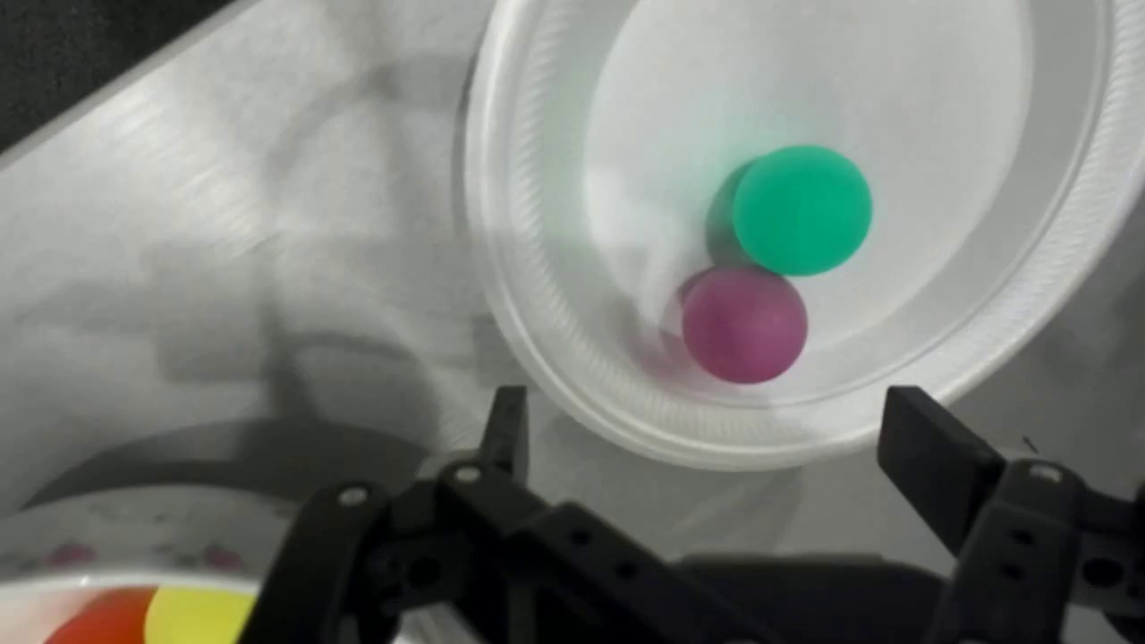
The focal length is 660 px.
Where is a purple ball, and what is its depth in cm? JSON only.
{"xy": [744, 325], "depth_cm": 20.3}
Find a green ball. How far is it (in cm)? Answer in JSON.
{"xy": [803, 209], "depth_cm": 19.8}
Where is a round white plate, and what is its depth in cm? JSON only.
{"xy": [515, 267], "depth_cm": 19.3}
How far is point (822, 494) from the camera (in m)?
0.300
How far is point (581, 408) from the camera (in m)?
0.217
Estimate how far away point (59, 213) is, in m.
0.174
